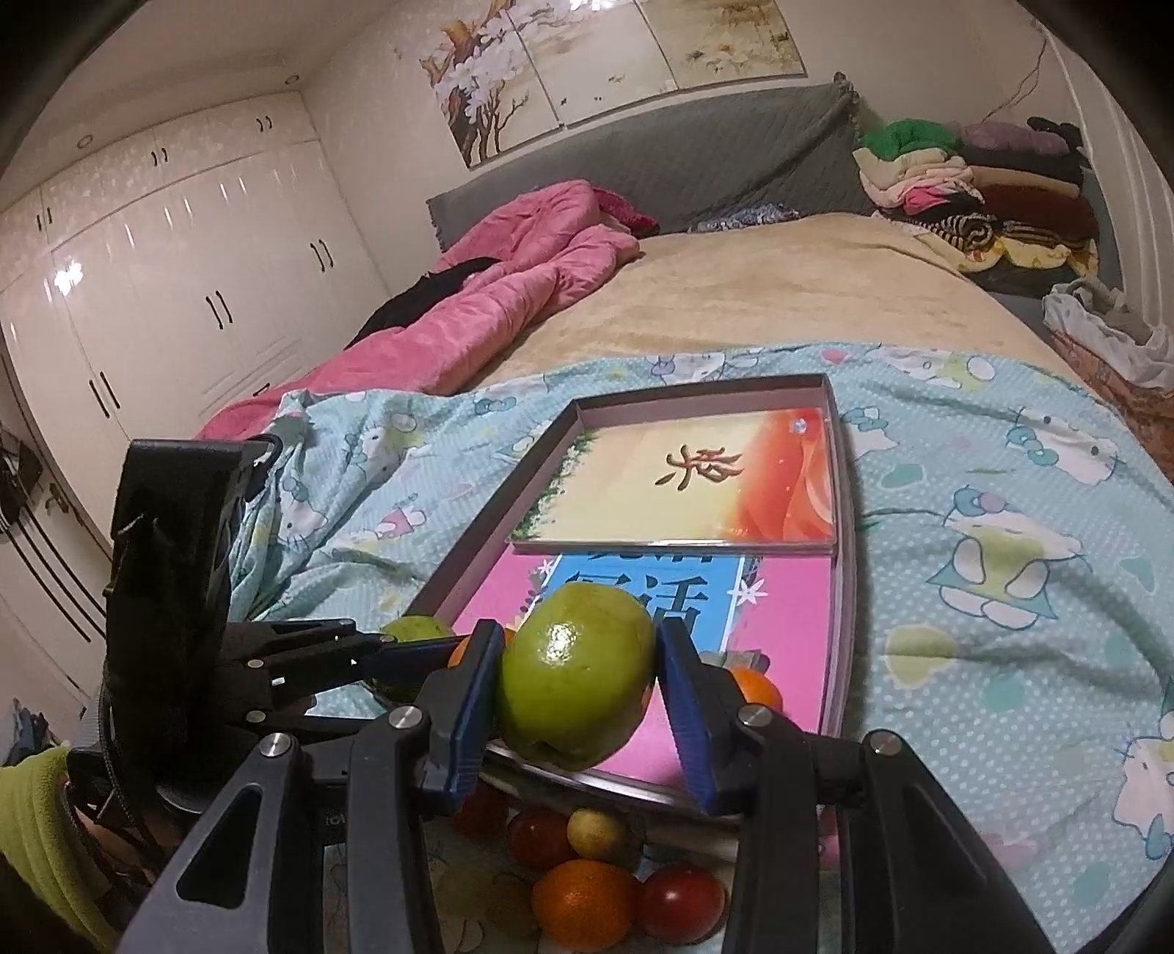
| the green fruit at <577, 679> measured width | 3.6 cm |
| spatial distance the pink quilt at <507, 294> to the green fruit at <577, 679> | 86.4 cm |
| the pink quilt at <507, 294> observed depth | 80.5 cm |
